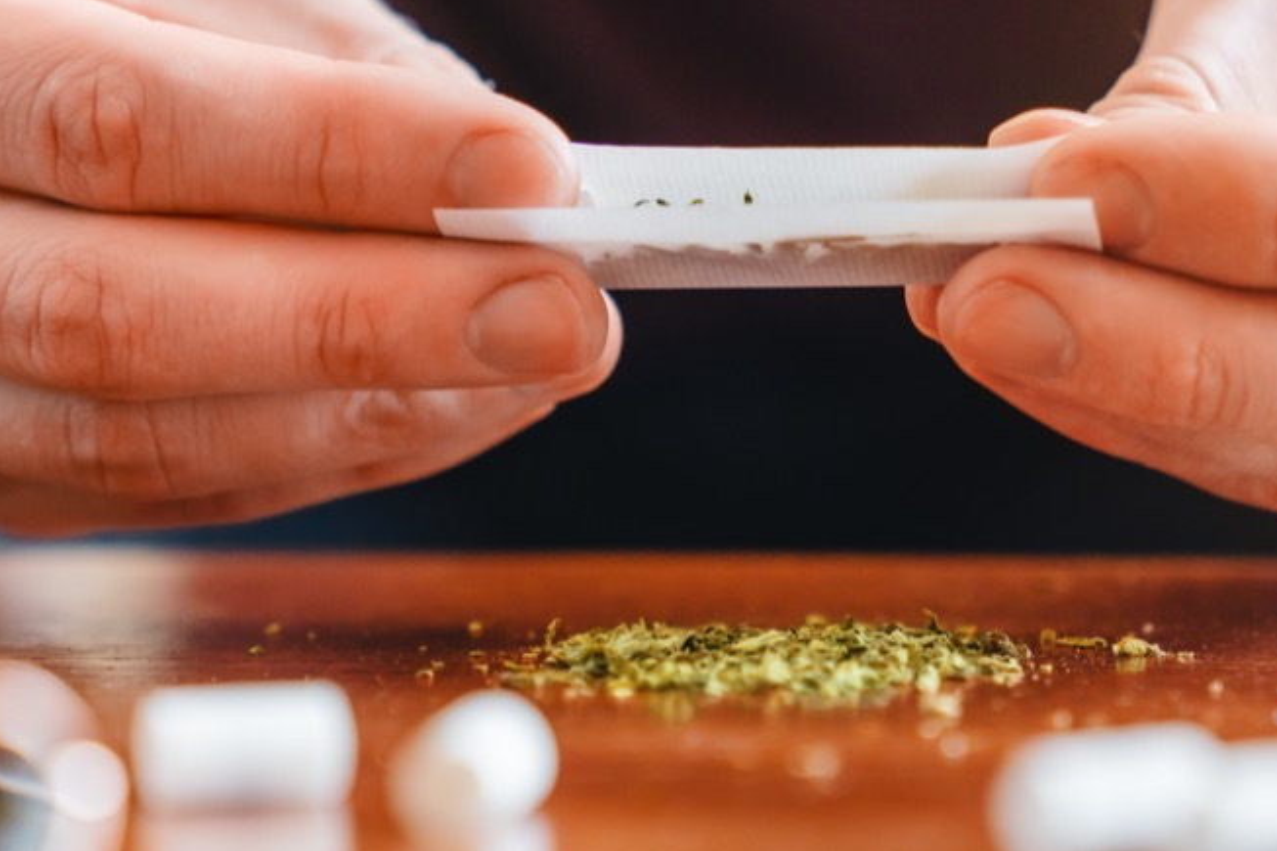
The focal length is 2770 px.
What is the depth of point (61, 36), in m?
0.32
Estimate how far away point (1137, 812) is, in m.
0.23
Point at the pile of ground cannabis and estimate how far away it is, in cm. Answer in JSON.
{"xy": [769, 658], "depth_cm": 30.0}
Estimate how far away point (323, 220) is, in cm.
31.1
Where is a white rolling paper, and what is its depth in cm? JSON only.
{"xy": [789, 216], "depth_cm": 27.9}
